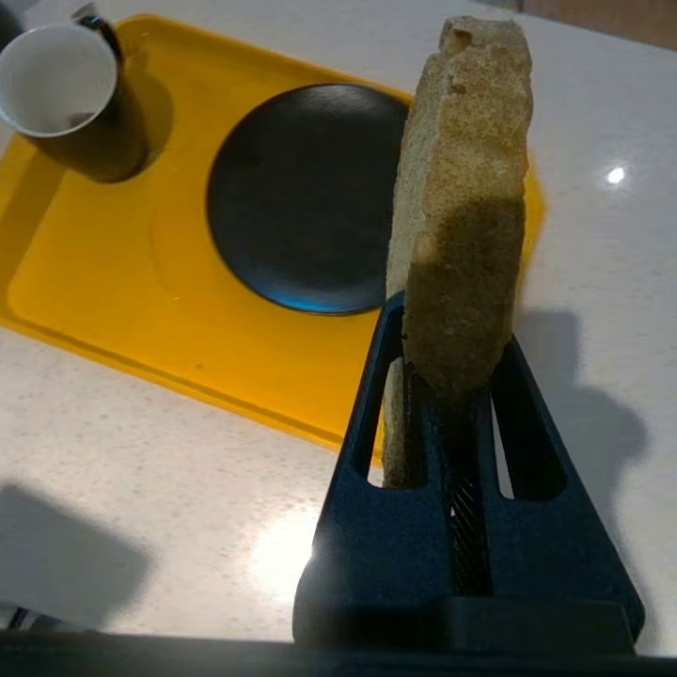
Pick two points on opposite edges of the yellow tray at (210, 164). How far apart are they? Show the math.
Physical span ≈ 29.9 cm
Edge pixels: (140, 376), (250, 45)
Apparent span = √((250 - 140)² + (376 - 45)²) = 349 px
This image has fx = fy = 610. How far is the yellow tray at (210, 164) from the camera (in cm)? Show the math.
Depth = focal length · physical span / apparent span = 610 · 29.9 / 349 = 52.3 cm
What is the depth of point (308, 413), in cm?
47.3
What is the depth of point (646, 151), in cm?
52.2
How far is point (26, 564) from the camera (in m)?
0.452
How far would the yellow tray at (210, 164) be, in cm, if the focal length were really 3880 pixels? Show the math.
Depth = focal length · physical span / apparent span = 3880 · 29.9 / 349 = 332.4 cm
